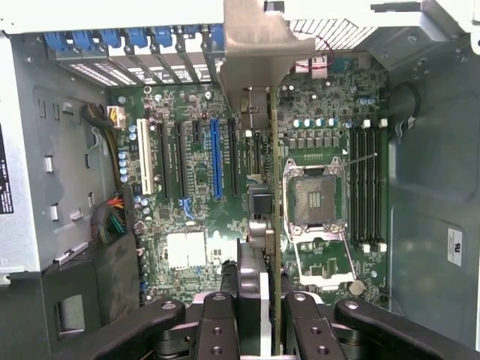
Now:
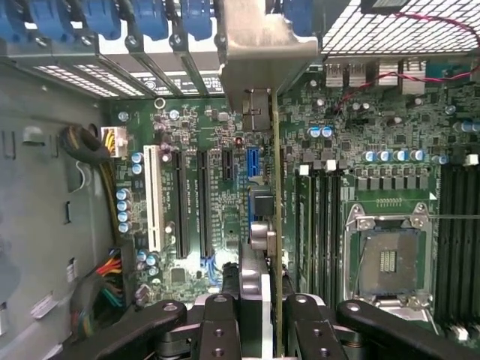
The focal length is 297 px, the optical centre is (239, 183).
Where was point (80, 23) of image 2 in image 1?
[98, 39]
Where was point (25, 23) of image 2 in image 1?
[67, 40]
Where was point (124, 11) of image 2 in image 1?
[123, 33]
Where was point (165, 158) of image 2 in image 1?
[152, 128]
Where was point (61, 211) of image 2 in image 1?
[83, 159]
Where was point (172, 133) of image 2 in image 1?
[156, 110]
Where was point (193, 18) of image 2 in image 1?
[161, 36]
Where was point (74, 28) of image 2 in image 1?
[95, 42]
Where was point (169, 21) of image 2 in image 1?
[148, 37]
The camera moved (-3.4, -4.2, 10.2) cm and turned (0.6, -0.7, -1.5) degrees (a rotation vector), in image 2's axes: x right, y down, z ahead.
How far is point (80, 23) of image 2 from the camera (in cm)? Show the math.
Same point in image 1: (98, 39)
Lens distortion: small
Corrected for the turn = (98, 39) rotated by (-0.6, 0.7, 1.5) degrees = (107, 40)
Parallax in x = 107 − 80 = 27 px
Pixels from centre = 107 − 239 = -132 px
Depth = (focal length × move right − pixels from centre × move ahead) / parallax = (297 × (-3.4) − (-132) × 10.2) / 27 = (-1009.8 − (-1346.4)) / 27 = 336.6 / 27 = 12.5 cm
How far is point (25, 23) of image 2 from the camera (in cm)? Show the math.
Same point in image 1: (67, 40)
Lens distortion: small
Corrected for the turn = (67, 40) rotated by (-0.6, 0.7, 1.5) degrees = (76, 40)
Parallax in x = 76 − 25 = 51 px
Pixels from centre = 76 − 239 = -163 px
Depth = (focal length × move right − pixels from centre × move ahead) / parallax = (297 × (-3.4) − (-163) × 10.2) / 51 = (-1009.8 − (-1662.6)) / 51 = 652.8 / 51 = 12.8 cm
